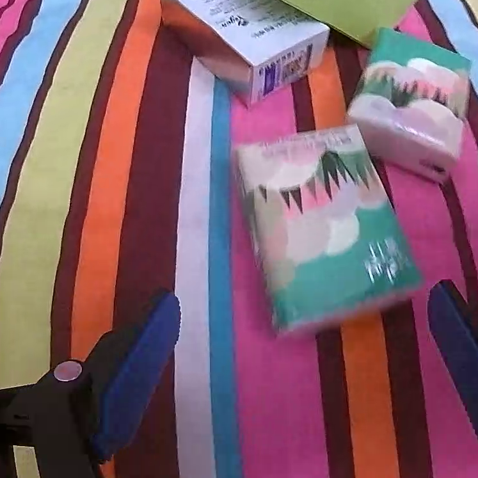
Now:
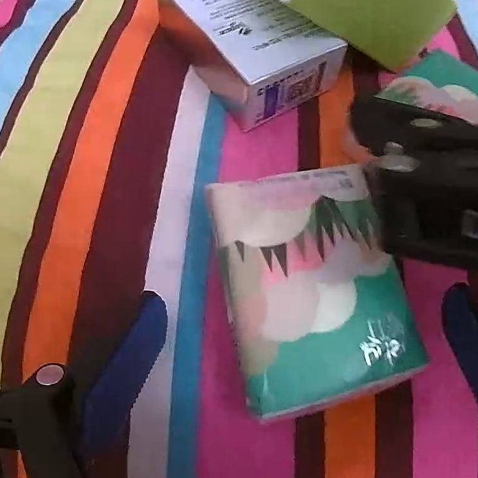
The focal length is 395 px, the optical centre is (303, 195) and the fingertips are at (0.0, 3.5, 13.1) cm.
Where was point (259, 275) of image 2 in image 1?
[279, 212]
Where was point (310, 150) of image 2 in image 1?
[306, 117]
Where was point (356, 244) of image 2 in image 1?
[356, 186]
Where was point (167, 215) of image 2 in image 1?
[191, 181]
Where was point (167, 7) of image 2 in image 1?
[170, 6]
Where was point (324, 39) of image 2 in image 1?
[310, 24]
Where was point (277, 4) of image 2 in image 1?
out of view
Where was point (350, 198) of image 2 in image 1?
[349, 150]
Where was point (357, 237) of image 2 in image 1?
[357, 180]
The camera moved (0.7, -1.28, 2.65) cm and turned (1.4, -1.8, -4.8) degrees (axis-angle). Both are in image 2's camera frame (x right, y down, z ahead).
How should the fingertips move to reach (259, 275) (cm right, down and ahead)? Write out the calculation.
Match in image 1: (279, 212)
Lens distortion: small
With the camera's turn undone = (279, 212) rotated by (-1.4, 1.8, 4.8) degrees = (290, 220)
Disparity in y = 220 − 275 = -55 px
Pixels from centre = 220 − 195 = 25 px
Depth = (focal length × move down − pixels from centre × move ahead) ÷ disparity = (395 × (-1.28) − 25 × 2.65) ÷ (-55) = (-505.6 − 66.25) ÷ (-55) = -571.85 ÷ (-55) = 10.4 cm
Right of the camera = (x − centre x) × depth ÷ focal length = (259 − 303) × 10.4 ÷ 395 = -1.2 cm
Down from the camera = (y − centre y) × depth ÷ focal length = (275 − 195) × 10.4 ÷ 395 = 2.1 cm
Offset = (right, down, depth) − fingertips = (-1.2, 2.1, 10.4) − (0.0, 3.5, 13.1) = (-1.2, -1.4, -2.7) cm
Would the fingertips close on that exact spot? no
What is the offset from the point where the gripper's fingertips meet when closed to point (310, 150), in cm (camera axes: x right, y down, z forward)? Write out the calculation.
Match in image 1: (306, 117)
Lens distortion: small
With the camera's turn undone = (306, 117) rotated by (-1.4, 1.8, 4.8) degrees = (324, 128)
Disparity in y = 128 − 150 = -22 px
Pixels from centre = 128 − 195 = -67 px
Depth = (focal length × move down − pixels from centre × move ahead) ÷ disparity = (395 × (-1.28) − (-67) × 2.65) ÷ (-22) = (-505.6 − (-177.55)) ÷ (-22) = -328.05 ÷ (-22) = 14.9 cm
Right of the camera = (x − centre x) × depth ÷ focal length = (310 − 303) × 14.9 ÷ 395 = 0.3 cm
Down from the camera = (y − centre y) × depth ÷ focal length = (150 − 195) × 14.9 ÷ 395 = -1.7 cm
Offset = (right, down, depth) − fingertips = (0.3, -1.7, 14.9) − (0.0, 3.5, 13.1) = (0.3, -5.2, 1.8) cm
Would the fingertips close on that exact spot? no
